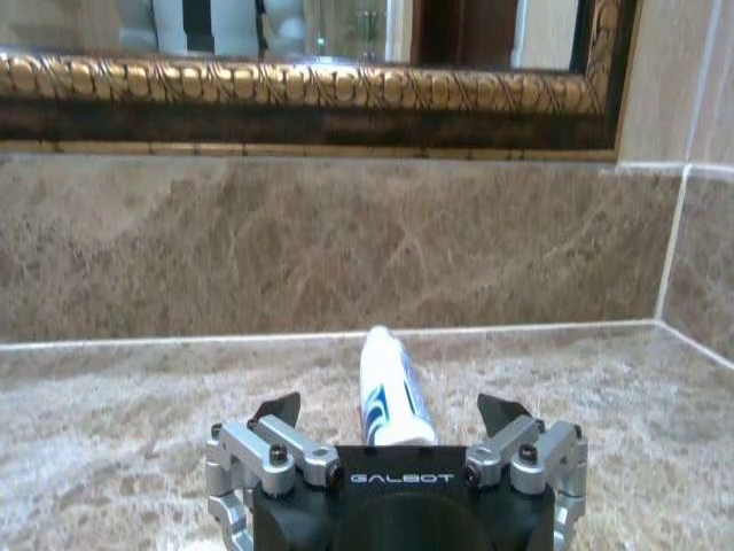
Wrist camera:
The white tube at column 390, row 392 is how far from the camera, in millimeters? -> 204 millimeters
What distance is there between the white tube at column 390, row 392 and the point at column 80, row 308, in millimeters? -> 291 millimeters
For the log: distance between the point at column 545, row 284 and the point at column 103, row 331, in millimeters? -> 417 millimeters
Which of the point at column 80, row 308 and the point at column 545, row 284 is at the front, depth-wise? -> the point at column 80, row 308
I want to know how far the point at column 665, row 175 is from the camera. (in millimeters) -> 364 millimeters
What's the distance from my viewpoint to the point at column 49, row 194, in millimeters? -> 302 millimeters
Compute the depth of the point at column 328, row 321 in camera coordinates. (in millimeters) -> 354 millimeters
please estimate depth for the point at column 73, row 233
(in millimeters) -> 311 millimeters
